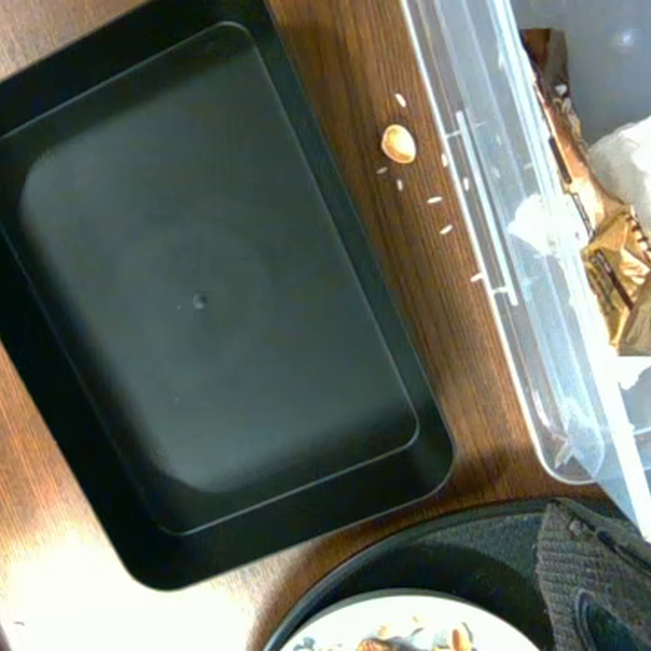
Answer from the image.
In which direction and by how much should the end effector translate sideways to align with the flat black tray at (203,308)? -> left: 30 mm
Would the hand remain short of the flat black tray at (203,308) following a 500 mm forward move along its axis? (Y/N) -> N
